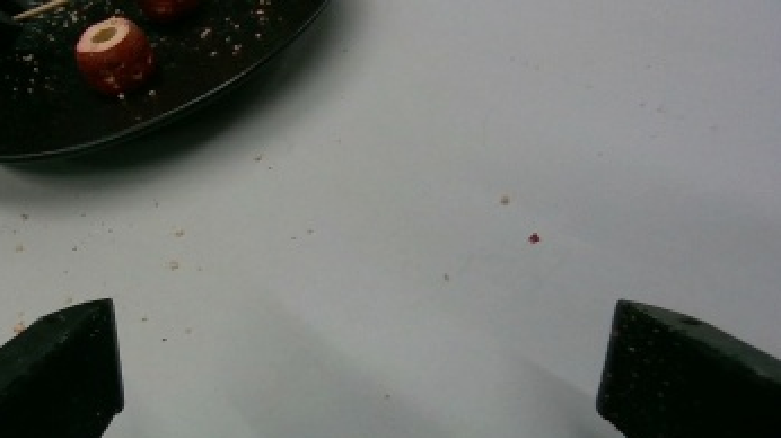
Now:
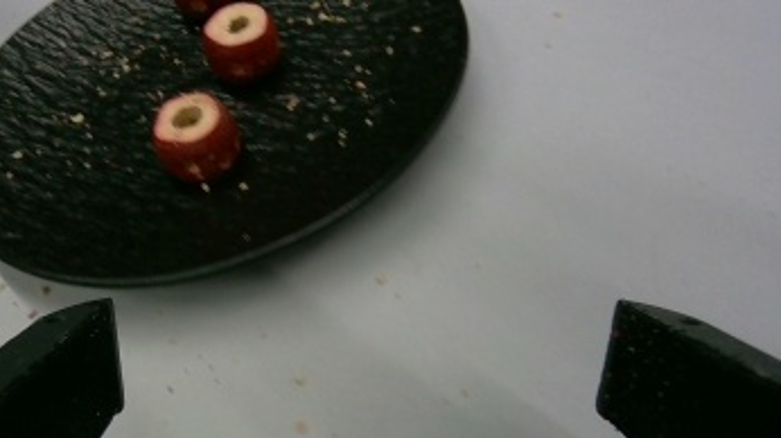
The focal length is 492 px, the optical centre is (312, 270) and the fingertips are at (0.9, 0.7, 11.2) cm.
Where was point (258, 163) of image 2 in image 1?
[168, 78]
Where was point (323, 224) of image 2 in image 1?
[206, 95]
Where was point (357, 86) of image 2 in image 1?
[258, 14]
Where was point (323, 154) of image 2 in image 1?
[219, 63]
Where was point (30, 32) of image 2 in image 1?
out of view
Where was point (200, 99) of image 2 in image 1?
[116, 21]
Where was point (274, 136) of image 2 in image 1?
[185, 57]
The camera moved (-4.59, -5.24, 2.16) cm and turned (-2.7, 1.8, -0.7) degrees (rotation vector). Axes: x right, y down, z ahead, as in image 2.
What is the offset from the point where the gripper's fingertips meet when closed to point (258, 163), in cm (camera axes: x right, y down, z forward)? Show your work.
Match in image 1: (168, 78)
Lens distortion: small
Without the rotation = (168, 78) rotated by (2.7, -1.8, 0.7) degrees = (151, 47)
Shift in y = 47 - 163 = -116 px
Pixels from centre = 47 - 270 = -223 px
Depth = (focal length × move down - pixels from centre × move ahead) / shift = (492 × (-5.24) - (-223) × 2.16) / (-116) = (-2578.08 - (-481.68)) / (-116) = -2096.4 / (-116) = 18.1 cm
Right of the camera = (x - centre x) × depth / focal length = (258 - 312) × 18.1 / 492 = -2.0 cm
Down from the camera = (y - centre y) × depth / focal length = (163 - 270) × 18.1 / 492 = -3.9 cm
From the fingertips = (right, down, depth) - fingertips = (-2.0, -3.9, 18.1) - (0.9, 0.7, 11.2) = (-2.9, -4.6, 6.9) cm
Would closing now pinch that exact spot? no
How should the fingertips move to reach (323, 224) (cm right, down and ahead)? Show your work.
Match in image 1: (206, 95)
Lens distortion: small
Without the rotation = (206, 95) rotated by (2.7, -1.8, 0.7) degrees = (190, 66)
Shift in y = 66 - 224 = -158 px
Pixels from centre = 66 - 270 = -204 px
Depth = (focal length × move down - pixels from centre × move ahead) / shift = (492 × (-5.24) - (-204) × 2.16) / (-158) = (-2578.08 - (-440.64)) / (-158) = -2137.44 / (-158) = 13.5 cm
Right of the camera = (x - centre x) × depth / focal length = (323 - 312) × 13.5 / 492 = 0.3 cm
Down from the camera = (y - centre y) × depth / focal length = (224 - 270) × 13.5 / 492 = -1.3 cm
From the fingertips = (right, down, depth) - fingertips = (0.3, -1.3, 13.5) - (0.9, 0.7, 11.2) = (-0.6, -2.0, 2.3) cm
Would closing now pinch that exact spot? no
